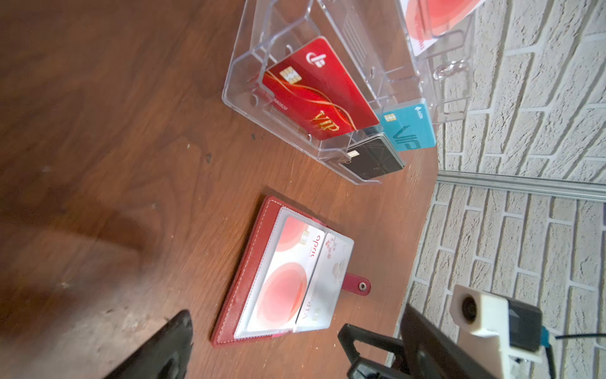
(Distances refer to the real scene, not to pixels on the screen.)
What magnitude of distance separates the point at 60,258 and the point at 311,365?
0.276m

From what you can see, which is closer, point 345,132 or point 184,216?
point 184,216

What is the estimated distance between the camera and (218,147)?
0.409 ft

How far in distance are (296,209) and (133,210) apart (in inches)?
4.25

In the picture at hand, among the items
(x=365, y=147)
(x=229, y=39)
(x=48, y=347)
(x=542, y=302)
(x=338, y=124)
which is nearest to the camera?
(x=48, y=347)

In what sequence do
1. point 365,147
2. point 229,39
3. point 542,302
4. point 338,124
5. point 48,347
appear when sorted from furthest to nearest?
point 542,302 > point 365,147 > point 338,124 > point 229,39 > point 48,347

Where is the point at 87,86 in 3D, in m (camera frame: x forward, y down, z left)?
(0.081, -0.040, 0.081)

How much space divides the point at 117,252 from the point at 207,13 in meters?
0.118

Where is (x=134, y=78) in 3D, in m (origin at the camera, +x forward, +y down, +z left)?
(0.091, -0.048, 0.070)

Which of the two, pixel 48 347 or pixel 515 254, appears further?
pixel 515 254

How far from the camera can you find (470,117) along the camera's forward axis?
1.808ft

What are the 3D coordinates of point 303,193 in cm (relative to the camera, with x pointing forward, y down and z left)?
(19.2, -0.4, -0.6)

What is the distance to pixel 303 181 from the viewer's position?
0.625ft

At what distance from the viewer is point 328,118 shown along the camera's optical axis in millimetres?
156

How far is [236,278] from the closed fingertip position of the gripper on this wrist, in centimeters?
6.7

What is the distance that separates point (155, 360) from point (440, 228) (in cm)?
86.1

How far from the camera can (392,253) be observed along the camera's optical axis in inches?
18.60

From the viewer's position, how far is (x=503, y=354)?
0.150 metres

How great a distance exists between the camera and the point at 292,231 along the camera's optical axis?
0.170m

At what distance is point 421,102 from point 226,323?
20.6 cm

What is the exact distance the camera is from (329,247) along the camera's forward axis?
0.210 metres

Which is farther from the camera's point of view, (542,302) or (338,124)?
(542,302)

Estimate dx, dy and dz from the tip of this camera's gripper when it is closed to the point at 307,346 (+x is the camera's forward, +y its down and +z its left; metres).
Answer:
(0.155, 0.114, -0.014)

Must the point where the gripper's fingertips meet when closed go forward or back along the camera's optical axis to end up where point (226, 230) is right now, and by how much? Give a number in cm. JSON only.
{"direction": "forward", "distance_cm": 4.5}

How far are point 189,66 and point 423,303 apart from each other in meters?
0.821

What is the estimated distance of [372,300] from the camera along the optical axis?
0.419 meters

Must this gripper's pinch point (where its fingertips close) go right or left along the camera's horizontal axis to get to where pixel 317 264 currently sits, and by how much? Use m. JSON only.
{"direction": "right", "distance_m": 0.021}
